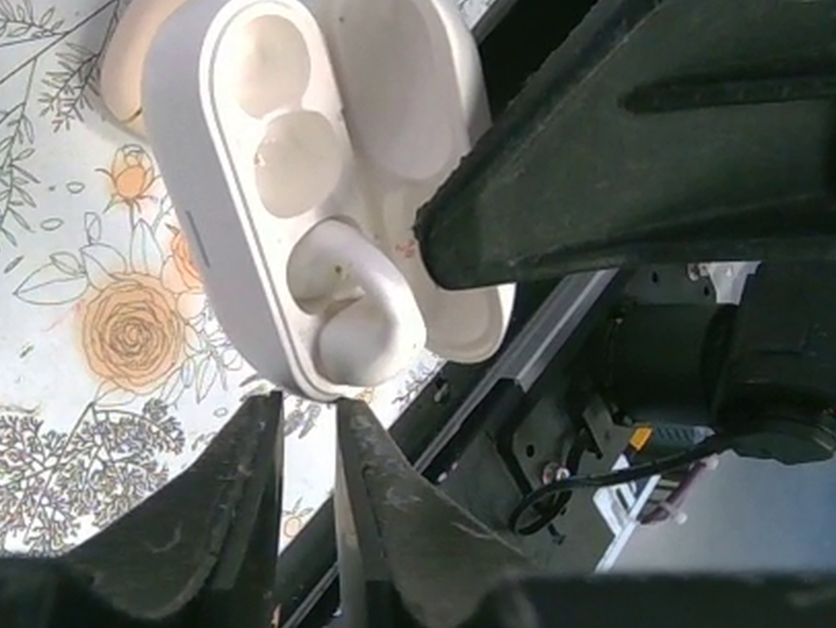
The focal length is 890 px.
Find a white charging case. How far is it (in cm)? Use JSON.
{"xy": [316, 108], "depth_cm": 12.6}
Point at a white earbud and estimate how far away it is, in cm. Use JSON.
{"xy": [346, 278], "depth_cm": 13.2}
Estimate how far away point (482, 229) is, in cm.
12.3
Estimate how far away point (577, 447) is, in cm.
45.5
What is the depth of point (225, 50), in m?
0.115
